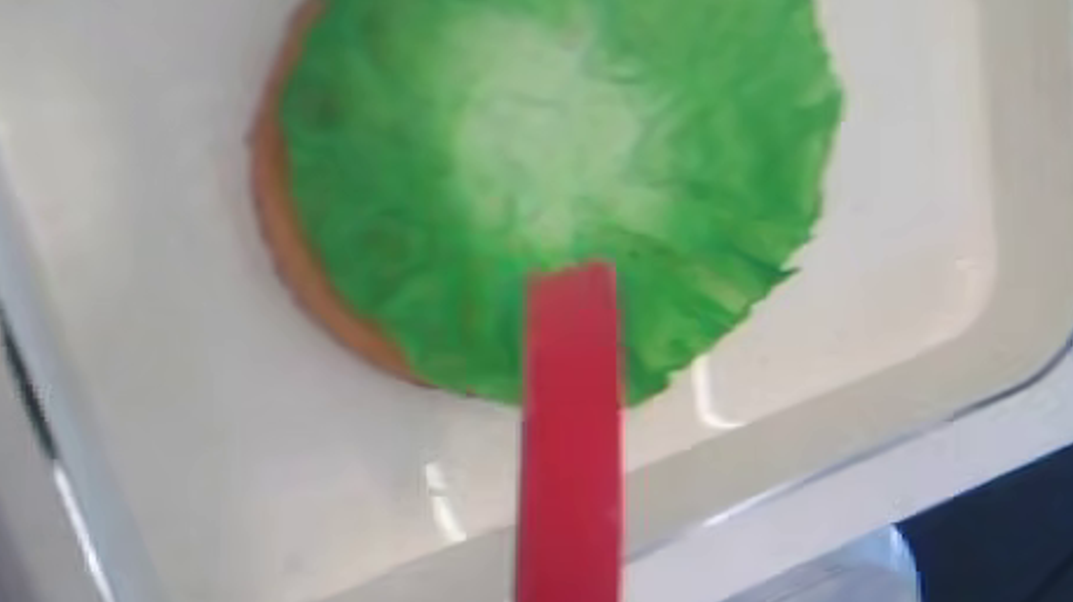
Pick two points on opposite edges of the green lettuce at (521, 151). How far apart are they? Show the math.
Real size ~ 12.3 cm
Opposite edges: (251, 151), (832, 151)
Size in the image = 832 - 251 = 581 px
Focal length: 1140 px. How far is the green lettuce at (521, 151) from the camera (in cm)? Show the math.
Distance = focal length * real size / size in the image = 1140 * 12.3 / 581 = 24.1 cm
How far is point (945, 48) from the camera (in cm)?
29.4
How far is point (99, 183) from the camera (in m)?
0.221
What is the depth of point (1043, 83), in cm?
28.9
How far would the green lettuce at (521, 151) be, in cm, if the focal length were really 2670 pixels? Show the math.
Distance = focal length * real size / size in the image = 2670 * 12.3 / 581 = 56.5 cm
